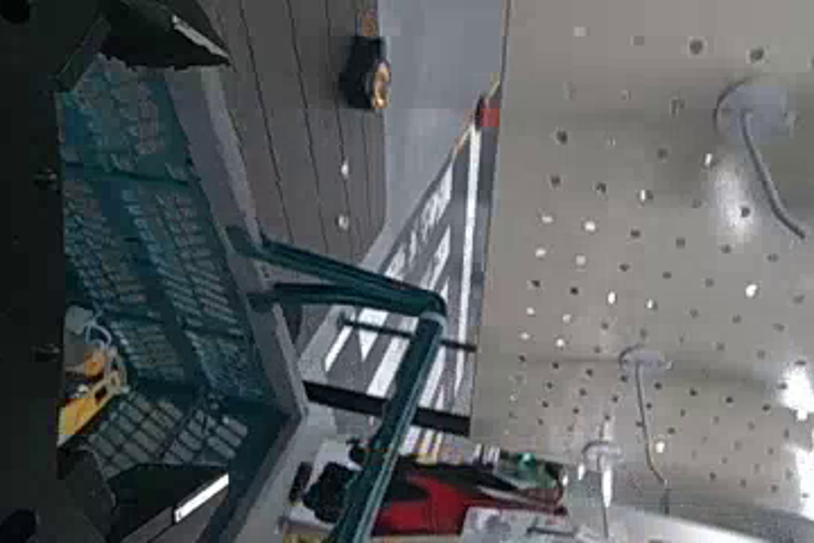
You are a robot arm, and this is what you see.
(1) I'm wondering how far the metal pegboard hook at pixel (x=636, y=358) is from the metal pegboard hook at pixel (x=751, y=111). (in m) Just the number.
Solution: 0.204
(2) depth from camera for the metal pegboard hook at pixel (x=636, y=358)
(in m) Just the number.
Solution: 0.392
